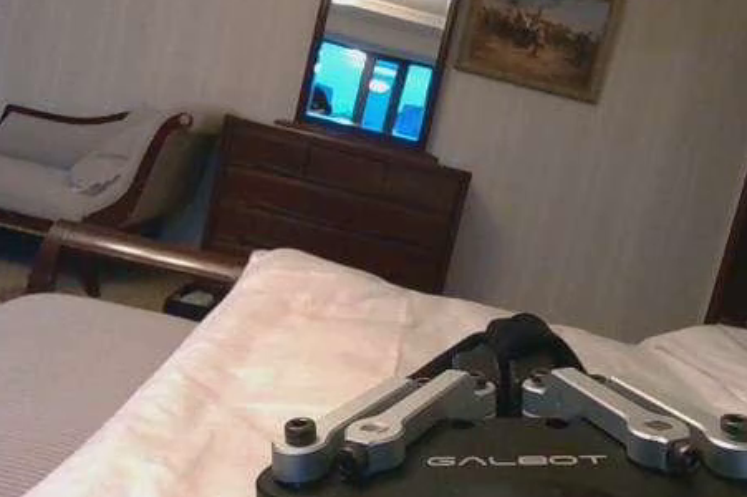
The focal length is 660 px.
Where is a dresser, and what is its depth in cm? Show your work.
Position in the image: (361, 204)
Opposite edges: (216, 180), (455, 226)
Size in the image = sqrt((455 - 216)^2 + (226 - 180)^2) = 243 px
Actual size: about 108.1 cm
Depth = focal length * actual size / size in the image = 660 * 108.1 / 243 = 293.6 cm
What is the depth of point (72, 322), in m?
1.302
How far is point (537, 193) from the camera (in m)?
3.480
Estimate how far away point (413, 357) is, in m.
1.051
